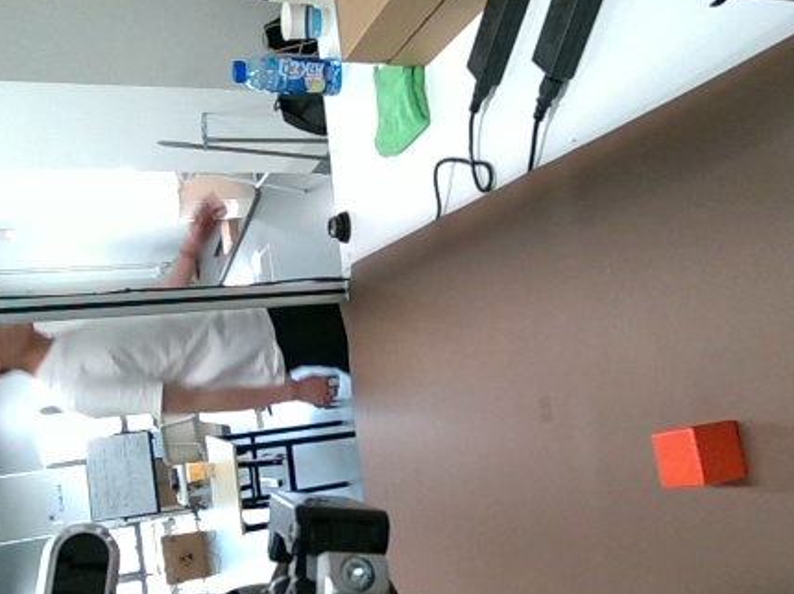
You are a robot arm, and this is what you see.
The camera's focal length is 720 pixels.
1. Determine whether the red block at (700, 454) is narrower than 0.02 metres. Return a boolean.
False
